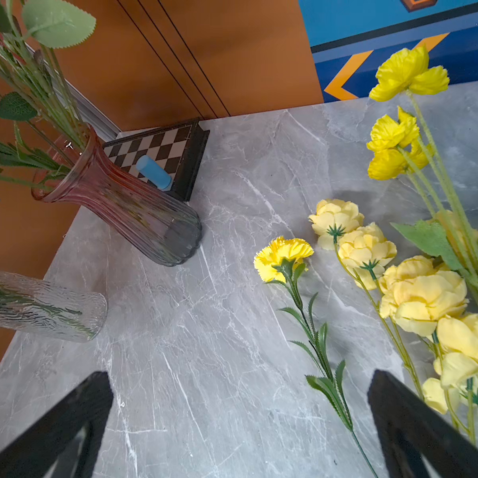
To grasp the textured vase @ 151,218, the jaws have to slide left.
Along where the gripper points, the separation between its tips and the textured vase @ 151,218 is 27.5 centimeters.
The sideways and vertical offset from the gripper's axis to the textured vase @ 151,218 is 12.5 centimeters left and 5.9 centimeters down.
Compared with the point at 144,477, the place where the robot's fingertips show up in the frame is higher.
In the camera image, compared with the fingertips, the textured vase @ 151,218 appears higher.
